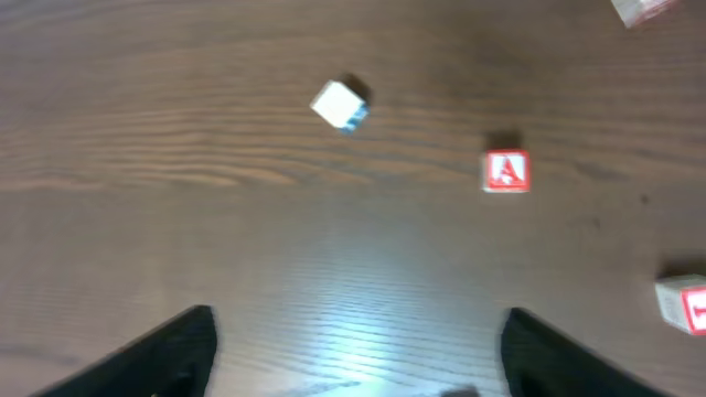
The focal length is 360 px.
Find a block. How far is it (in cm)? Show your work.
Position in the image: (505, 163)
Opposite edges: (506, 150), (506, 192)
Span in pixels = 192 - 150 = 42 px
True span: about 3.2 cm
Depth = focal length * true span / span in pixels = 360 * 3.2 / 42 = 27.4 cm
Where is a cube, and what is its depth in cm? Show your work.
Position in the image: (680, 290)
Opposite edges: (680, 277), (680, 329)
Span in pixels = 329 - 277 = 52 px
True span: about 3.7 cm
Depth = focal length * true span / span in pixels = 360 * 3.7 / 52 = 25.6 cm
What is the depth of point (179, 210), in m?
0.369
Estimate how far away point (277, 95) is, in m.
0.347
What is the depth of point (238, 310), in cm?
35.1
